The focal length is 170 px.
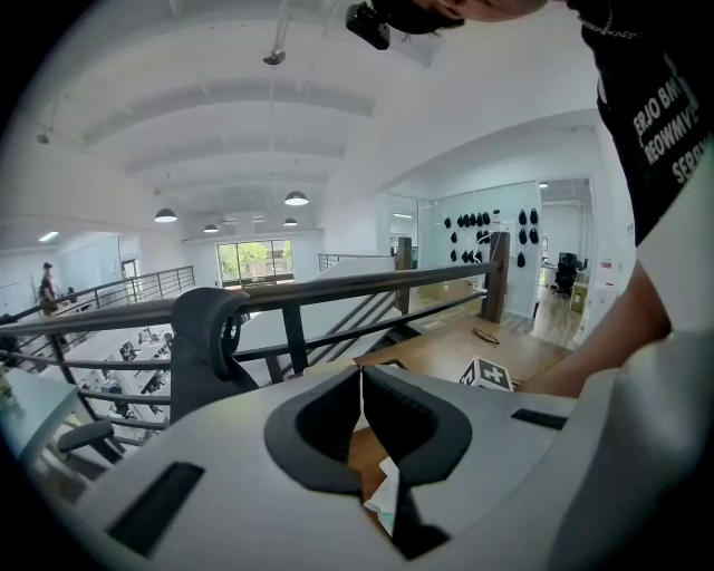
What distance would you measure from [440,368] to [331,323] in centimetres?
175.6

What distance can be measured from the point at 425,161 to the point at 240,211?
5770 millimetres

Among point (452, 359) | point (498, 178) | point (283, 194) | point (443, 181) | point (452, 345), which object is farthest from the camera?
point (283, 194)

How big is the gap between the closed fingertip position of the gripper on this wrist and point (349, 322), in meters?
2.176

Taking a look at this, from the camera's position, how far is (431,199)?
3725 mm

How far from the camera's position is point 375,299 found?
238.7 cm

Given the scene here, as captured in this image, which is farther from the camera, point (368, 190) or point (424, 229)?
point (424, 229)

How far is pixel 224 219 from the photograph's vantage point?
4490 millimetres

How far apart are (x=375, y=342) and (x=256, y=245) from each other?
526.3 cm

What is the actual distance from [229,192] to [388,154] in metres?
4.809

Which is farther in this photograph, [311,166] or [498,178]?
[311,166]

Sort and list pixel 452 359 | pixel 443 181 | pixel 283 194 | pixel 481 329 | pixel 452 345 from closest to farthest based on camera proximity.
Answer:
1. pixel 452 359
2. pixel 452 345
3. pixel 481 329
4. pixel 443 181
5. pixel 283 194

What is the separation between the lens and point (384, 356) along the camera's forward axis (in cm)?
58.2

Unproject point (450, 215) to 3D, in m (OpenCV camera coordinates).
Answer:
(2.109, -1.595, 3.448)

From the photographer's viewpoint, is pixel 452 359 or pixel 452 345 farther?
pixel 452 345

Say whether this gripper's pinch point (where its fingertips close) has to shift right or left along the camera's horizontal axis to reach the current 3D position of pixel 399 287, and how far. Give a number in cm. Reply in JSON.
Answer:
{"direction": "right", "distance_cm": 17.0}

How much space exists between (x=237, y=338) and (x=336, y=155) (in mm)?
4595

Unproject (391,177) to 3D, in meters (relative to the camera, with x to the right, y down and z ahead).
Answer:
(0.498, -1.650, 2.315)

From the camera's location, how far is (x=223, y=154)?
100.16 inches

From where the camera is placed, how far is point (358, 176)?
3158 millimetres

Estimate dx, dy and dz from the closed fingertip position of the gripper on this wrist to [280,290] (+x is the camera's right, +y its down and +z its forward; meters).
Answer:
(-0.261, -0.035, 0.407)

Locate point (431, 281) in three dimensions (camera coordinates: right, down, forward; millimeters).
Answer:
(355, -16, 787)

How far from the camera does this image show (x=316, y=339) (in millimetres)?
614

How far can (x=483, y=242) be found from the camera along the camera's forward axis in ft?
9.391

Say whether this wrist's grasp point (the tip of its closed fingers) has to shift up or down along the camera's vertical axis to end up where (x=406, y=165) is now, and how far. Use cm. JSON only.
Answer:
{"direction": "up", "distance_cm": 168.7}

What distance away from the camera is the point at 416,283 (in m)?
0.744

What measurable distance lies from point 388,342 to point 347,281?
1.878 meters
